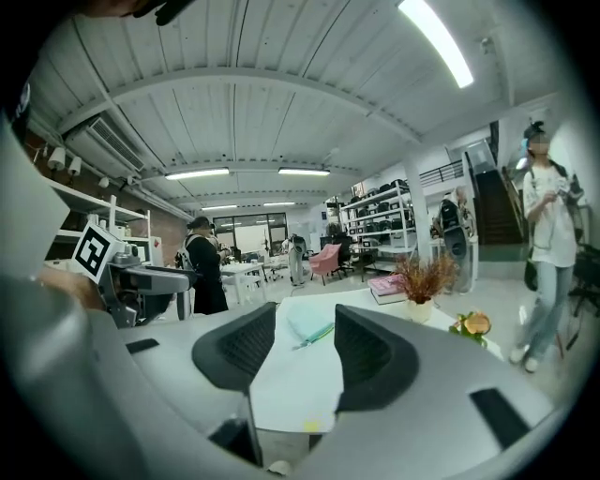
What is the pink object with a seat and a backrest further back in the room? It is a pink chair.
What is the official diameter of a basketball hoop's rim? About 45 cm (18 inches)
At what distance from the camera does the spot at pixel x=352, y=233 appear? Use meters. 3.96 m
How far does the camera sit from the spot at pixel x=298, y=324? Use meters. 0.49 m
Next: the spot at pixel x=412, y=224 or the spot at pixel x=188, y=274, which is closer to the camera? the spot at pixel x=188, y=274
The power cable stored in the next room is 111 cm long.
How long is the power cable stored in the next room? The power cable is 111 cm long.
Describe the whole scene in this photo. A wide-angle view shows a large, bright indoor workspace with a white ribbed ceiling, strip lights, shelves and tables. A gripper with black fingers is in the foreground above a white table that has some plants on it. One person in dark clothing stands on the left, and another in a white top and jeans is on the right.
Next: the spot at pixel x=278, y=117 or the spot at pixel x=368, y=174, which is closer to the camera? the spot at pixel x=278, y=117
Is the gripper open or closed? The gripper is open, with a clear gap between its two black fingers.
